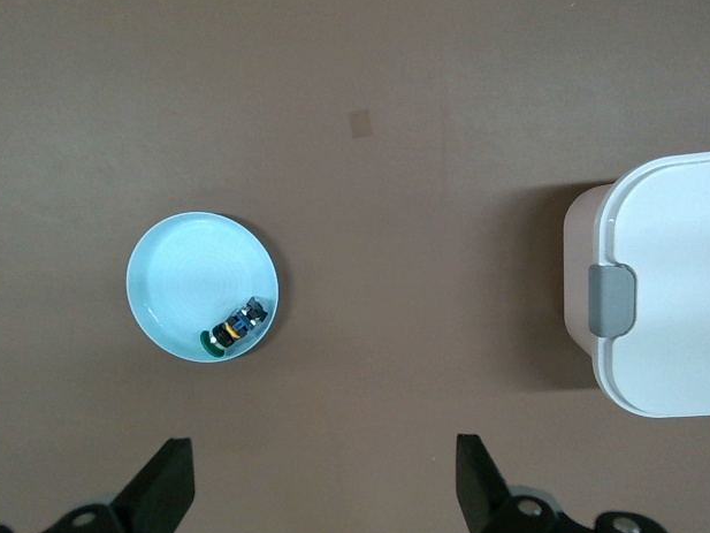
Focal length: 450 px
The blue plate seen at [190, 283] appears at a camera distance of 55.1 centimeters.
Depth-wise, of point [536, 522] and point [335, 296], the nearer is point [536, 522].
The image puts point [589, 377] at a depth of 55.5 centimeters.
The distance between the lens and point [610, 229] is 38.1 centimeters.
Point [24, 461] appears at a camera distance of 59.9 centimeters.
